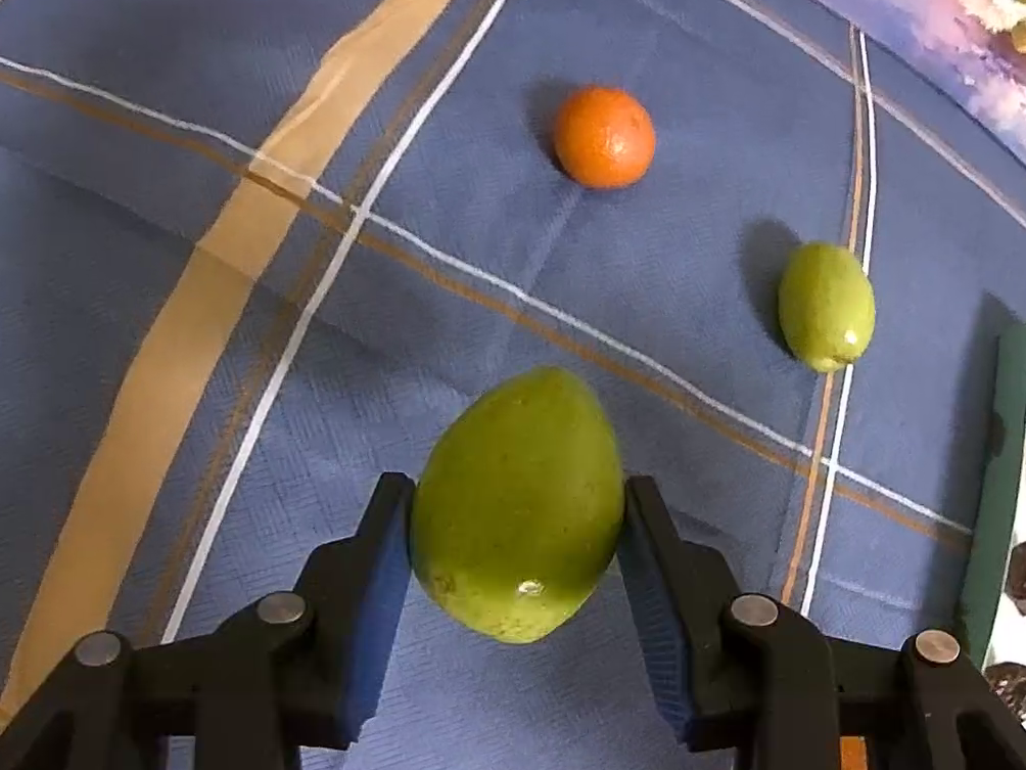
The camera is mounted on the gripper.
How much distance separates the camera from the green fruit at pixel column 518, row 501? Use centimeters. 9.9
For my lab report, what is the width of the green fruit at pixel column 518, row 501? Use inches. 1.4
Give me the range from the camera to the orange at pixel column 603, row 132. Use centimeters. 20.9
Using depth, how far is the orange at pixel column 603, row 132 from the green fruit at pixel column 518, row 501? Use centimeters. 14.9
